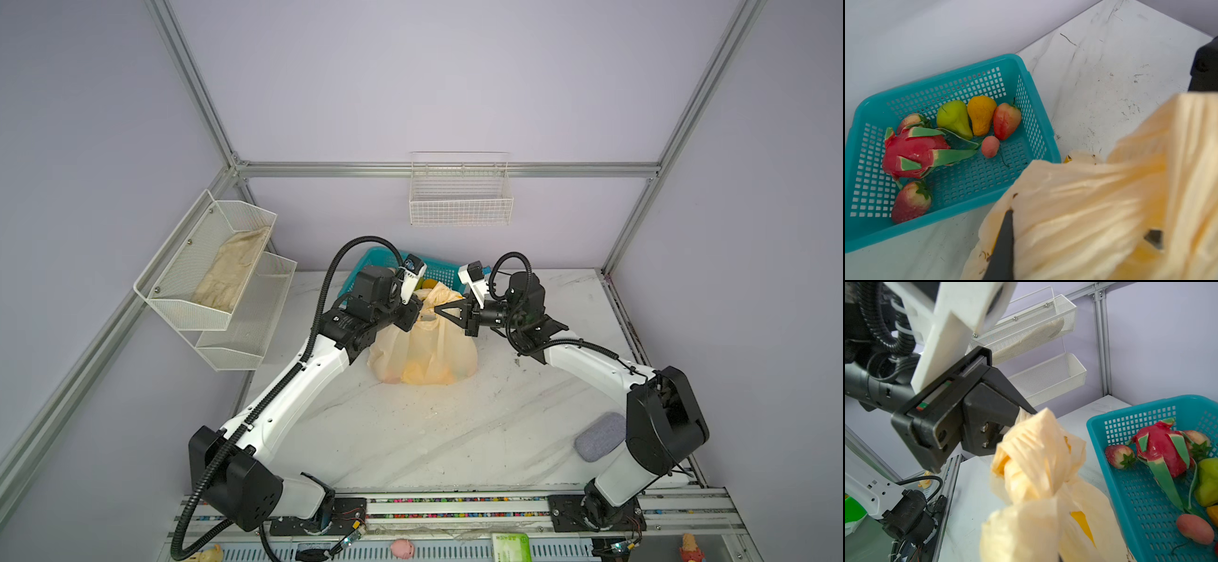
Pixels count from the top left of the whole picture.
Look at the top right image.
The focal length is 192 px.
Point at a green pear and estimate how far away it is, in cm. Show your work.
Pixel: (953, 119)
Edge pixels: (937, 125), (968, 118)
Apparent size = sqrt((968 - 937)^2 + (125 - 118)^2) = 32 px
Actual size ≈ 6.6 cm
Distance = focal length * actual size / apparent size = 192 * 6.6 / 32 = 39.6 cm
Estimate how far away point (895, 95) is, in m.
0.40
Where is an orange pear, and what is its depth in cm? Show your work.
Pixel: (981, 115)
Edge pixels: (973, 133), (985, 96)
Apparent size = sqrt((985 - 973)^2 + (133 - 96)^2) = 39 px
Actual size ≈ 8.1 cm
Distance = focal length * actual size / apparent size = 192 * 8.1 / 39 = 39.9 cm
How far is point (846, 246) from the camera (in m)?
0.26
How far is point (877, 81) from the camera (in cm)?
40.6
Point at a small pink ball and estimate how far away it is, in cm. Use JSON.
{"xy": [990, 147], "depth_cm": 38.4}
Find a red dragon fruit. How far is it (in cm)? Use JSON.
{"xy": [915, 152], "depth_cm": 34.3}
